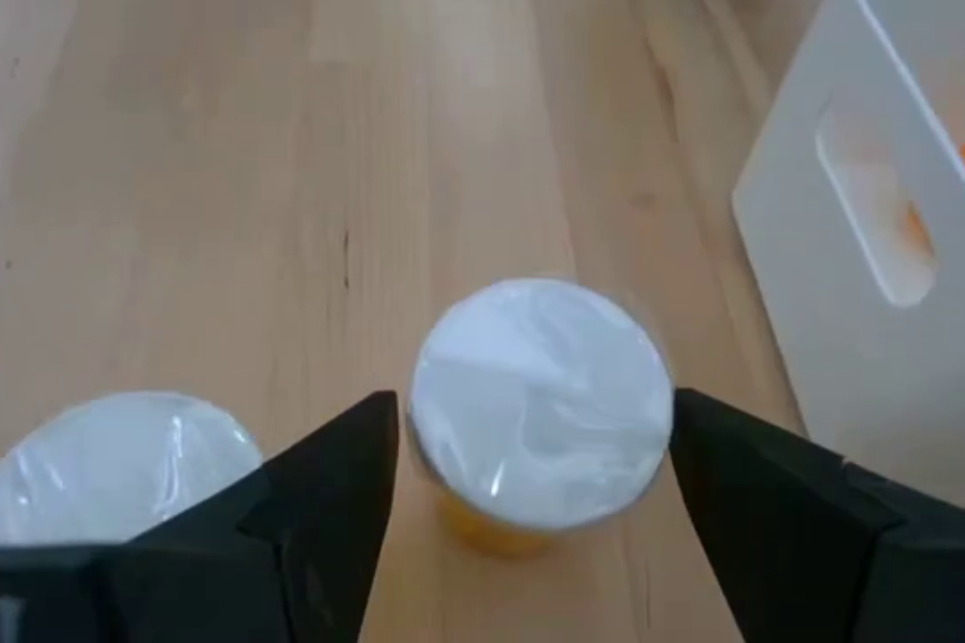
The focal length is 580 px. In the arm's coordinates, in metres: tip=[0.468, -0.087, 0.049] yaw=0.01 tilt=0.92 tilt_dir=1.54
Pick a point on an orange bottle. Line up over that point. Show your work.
Orange bottle: pixel (540, 415)
Going straight down, the gripper lands at: (549, 420)
Offset right in the picture: about -0.004 m
Offset up in the picture: about -0.005 m
Picture right, in the arm's axes = (cos(yaw), sin(yaw)) = (cos(0.01), sin(0.01)) = (1.000, 0.010)
Picture up, in the arm's axes = (-sin(yaw), cos(yaw)) = (-0.010, 1.000)
Move = offset right * picture right + offset up * picture up = -0.004 * (1.000, 0.010) + (-0.005) * (-0.010, 1.000) = (-0.004, -0.005) m
New position = tip + move = (0.468, -0.087) + (-0.004, -0.005) = (0.464, -0.092) m
Distance to move = sqrt((-0.004)^2 + (-0.005)^2) = 0.006 m
Lined up before the move (within 0.02 m)? 0.006 < 0.02, so yes
